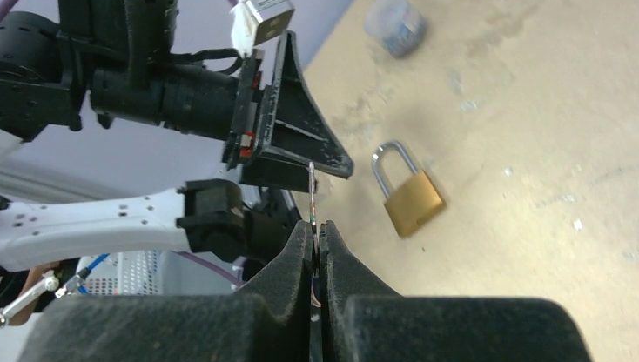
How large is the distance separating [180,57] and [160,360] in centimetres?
30.8

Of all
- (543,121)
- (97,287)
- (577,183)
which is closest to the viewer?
(577,183)

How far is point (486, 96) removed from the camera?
368 millimetres

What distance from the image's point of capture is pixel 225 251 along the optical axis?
0.450 metres

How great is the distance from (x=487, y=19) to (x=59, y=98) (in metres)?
0.398

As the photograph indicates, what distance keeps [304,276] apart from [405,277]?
30.3 cm

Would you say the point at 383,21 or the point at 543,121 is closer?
the point at 543,121

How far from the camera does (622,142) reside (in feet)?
0.884

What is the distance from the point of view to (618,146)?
0.887 feet

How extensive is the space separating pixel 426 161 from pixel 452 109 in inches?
2.36

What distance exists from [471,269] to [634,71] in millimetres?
193

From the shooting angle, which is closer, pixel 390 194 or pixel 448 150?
pixel 448 150

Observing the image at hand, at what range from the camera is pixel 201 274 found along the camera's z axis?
2.254 feet

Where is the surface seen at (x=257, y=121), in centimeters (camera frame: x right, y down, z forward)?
(-4.9, -4.7, 30.1)

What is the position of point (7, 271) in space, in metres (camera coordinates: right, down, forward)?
(-0.338, 0.097, 0.403)

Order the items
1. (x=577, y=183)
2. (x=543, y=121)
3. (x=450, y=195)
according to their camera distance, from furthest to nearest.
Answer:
(x=450, y=195) > (x=543, y=121) > (x=577, y=183)

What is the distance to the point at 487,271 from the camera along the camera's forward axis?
313 millimetres

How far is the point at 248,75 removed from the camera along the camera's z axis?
308 mm

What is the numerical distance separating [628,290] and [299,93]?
265mm

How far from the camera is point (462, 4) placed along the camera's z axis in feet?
1.407

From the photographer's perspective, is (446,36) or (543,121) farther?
(446,36)

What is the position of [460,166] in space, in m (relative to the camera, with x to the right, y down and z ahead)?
(0.136, -0.014, 0.365)

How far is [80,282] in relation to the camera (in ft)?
2.848
